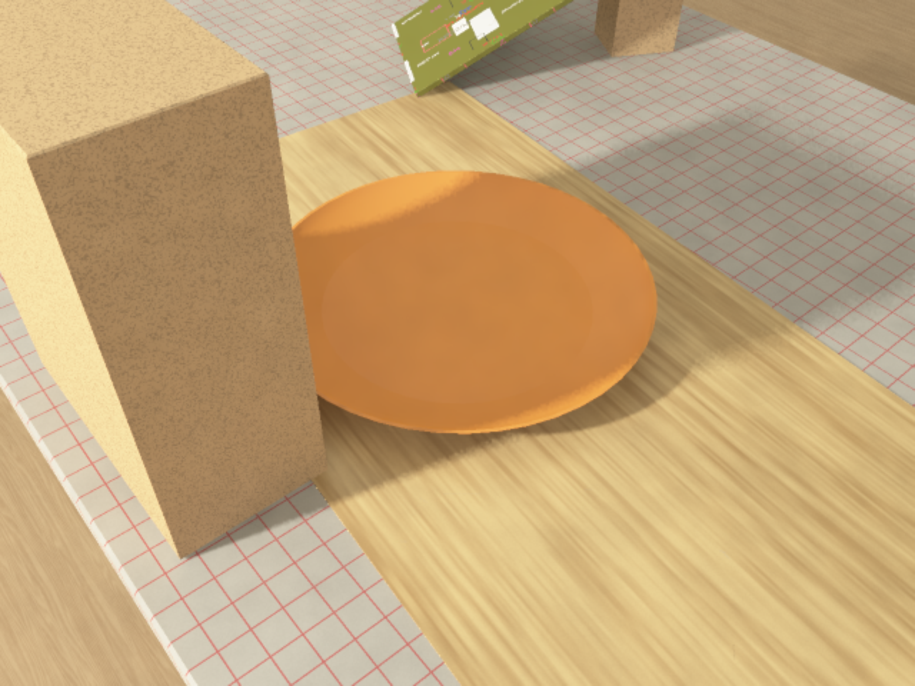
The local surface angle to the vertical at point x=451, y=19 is 60 degrees.
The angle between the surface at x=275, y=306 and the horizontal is 90 degrees.
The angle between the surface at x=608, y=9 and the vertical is 0 degrees.
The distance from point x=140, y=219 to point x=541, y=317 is 28 centimeters.
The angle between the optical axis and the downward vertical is 46 degrees.
